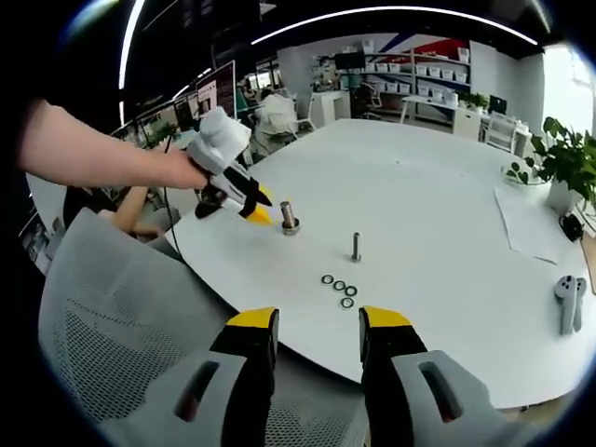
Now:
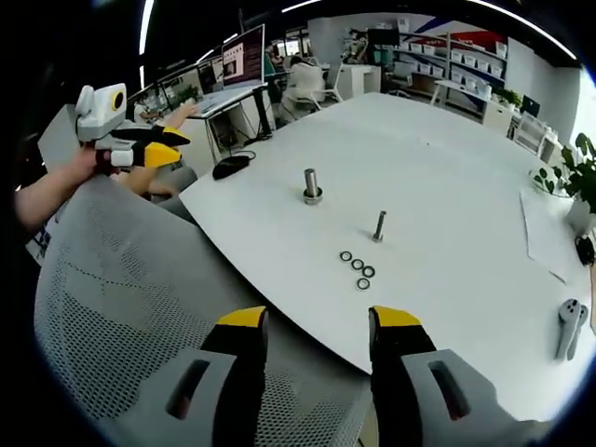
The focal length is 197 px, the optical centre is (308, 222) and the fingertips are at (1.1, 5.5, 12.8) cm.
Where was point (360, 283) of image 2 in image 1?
[344, 302]
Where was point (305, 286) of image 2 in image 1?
[293, 311]
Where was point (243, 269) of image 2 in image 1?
[232, 302]
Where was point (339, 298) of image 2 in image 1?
[327, 319]
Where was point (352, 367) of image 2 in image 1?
[347, 381]
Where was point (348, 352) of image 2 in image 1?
[342, 368]
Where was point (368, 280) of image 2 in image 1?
[351, 299]
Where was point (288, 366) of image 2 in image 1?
[286, 388]
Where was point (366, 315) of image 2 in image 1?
[355, 322]
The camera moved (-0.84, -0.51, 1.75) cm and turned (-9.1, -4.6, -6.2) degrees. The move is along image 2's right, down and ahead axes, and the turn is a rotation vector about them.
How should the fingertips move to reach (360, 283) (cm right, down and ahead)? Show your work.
Match in image 1: (344, 302)
Lens distortion: too large to triangulate
Estimated depth ≈ 25.6 cm
Right of the camera ≈ 7.2 cm
Down from the camera ≈ 8.5 cm
From the fingertips = (right, down, depth) − fingertips = (7.2, 8.5, 25.6) − (1.1, 5.5, 12.8) = (6.1, 3.0, 12.8) cm
Between the fingers? no
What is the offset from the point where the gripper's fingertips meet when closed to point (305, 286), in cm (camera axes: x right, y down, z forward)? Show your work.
Match in image 1: (293, 311)
Lens distortion: too large to triangulate
Estimated depth ≈ 26.6 cm
Right of the camera ≈ -0.3 cm
Down from the camera ≈ 9.0 cm
From the fingertips = (right, down, depth) − fingertips = (-0.3, 9.0, 26.6) − (1.1, 5.5, 12.8) = (-1.4, 3.5, 13.8) cm
Between the fingers? no
